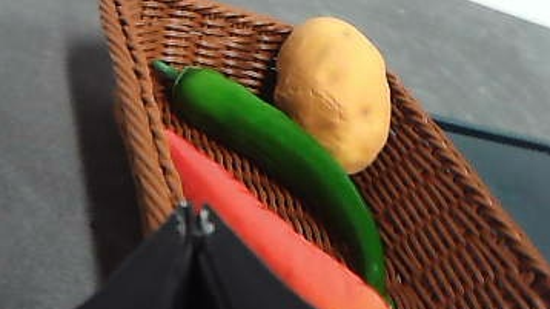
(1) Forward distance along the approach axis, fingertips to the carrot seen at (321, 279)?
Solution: Approx. 0.105 meters.
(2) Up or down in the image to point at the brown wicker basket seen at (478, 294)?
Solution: Down.
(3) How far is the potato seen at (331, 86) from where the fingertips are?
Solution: Approx. 0.244 meters.
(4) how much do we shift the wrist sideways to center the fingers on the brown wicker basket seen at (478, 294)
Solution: 0.129 meters right.
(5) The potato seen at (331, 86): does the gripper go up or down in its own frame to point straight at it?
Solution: Down.
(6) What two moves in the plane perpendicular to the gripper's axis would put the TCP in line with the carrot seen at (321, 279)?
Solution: 0.048 meters right and 0.087 meters down.
